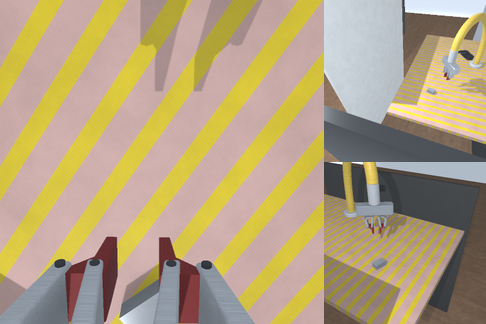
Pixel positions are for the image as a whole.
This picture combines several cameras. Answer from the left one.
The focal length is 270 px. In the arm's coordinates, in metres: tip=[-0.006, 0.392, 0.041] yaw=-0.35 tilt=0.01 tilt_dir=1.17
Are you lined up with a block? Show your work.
Block: at (141, 306)
Going straight down, the gripper lands at: (145, 203)
Gap right in the image: about -0.003 m
Gap up in the image: about -0.087 m
Image right, in the arm's axes = (cos(yaw), sin(yaw)) = (cos(-0.35), sin(-0.35)) = (0.939, -0.343)
Image up, in the arm's axes = (-sin(yaw), cos(yaw)) = (0.343, 0.939)
Move = gap right * image right + gap up * image up = -0.003 * (0.939, -0.343) + (-0.087) * (0.343, 0.939) = (-0.033, -0.081) m
New position = tip + move = (-0.006, 0.392) + (-0.033, -0.081) = (-0.039, 0.311) m
Length of the move = sqrt((-0.033)^2 + (-0.081)^2) = 0.087 m
Lined up (within 0.02 m)? 0.087 >= 0.02, so no
